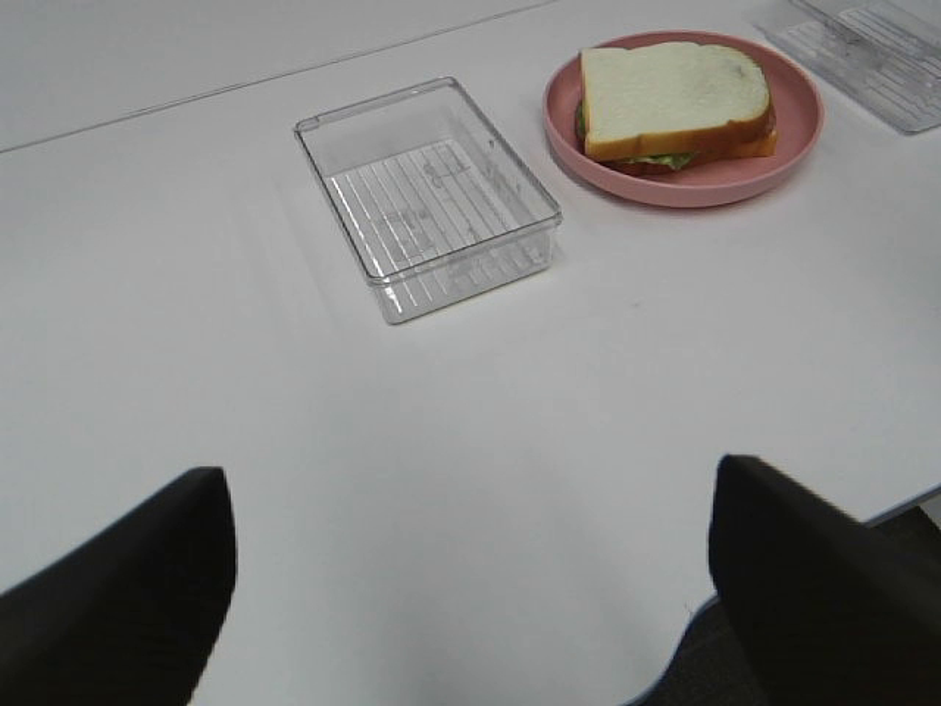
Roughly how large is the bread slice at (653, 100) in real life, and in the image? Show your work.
True span ~ 13.3 cm
Edge pixels: (584, 105), (769, 93)
Span in pixels = sqrt((769 - 584)**2 + (105 - 93)**2) = 185 px
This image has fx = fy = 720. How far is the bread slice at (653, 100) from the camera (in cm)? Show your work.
Depth = focal length * true span / span in pixels = 720 * 13.3 / 185 = 51.8 cm
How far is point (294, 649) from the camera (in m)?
0.347
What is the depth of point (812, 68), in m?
0.634
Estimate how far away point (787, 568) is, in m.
0.097
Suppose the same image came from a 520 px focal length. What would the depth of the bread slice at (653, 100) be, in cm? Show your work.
Depth = focal length * true span / span in pixels = 520 * 13.3 / 185 = 37.4 cm
